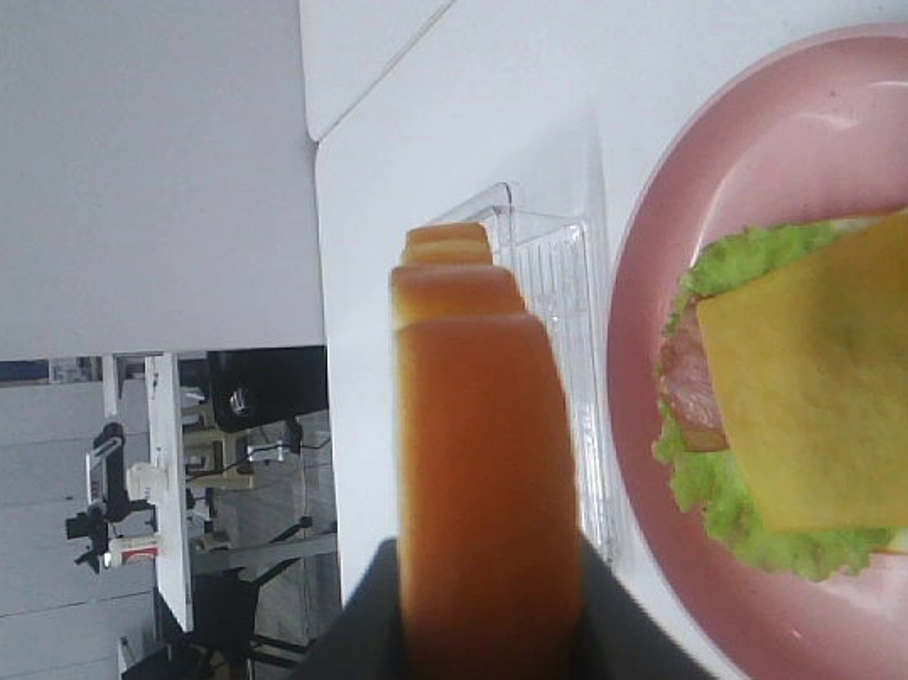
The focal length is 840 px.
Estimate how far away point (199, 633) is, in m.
2.951
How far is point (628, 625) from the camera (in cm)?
8.9
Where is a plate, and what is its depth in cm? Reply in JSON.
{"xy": [868, 117], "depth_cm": 26.1}
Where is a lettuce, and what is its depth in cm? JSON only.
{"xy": [708, 480], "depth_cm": 30.1}
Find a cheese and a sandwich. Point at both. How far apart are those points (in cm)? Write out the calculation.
Cheese: at (849, 422), depth ≈ 24.3 cm
Sandwich: at (831, 366), depth ≈ 24.5 cm
Offset across the image ≈ 1.6 cm
Depth offset = 24.5 − 24.3 = 0.2 cm
Straight-line distance = √(offset across the image² + depth offset²) = √(1.6² + 0.2²) = 1.6 cm
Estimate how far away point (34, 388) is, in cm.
478.9
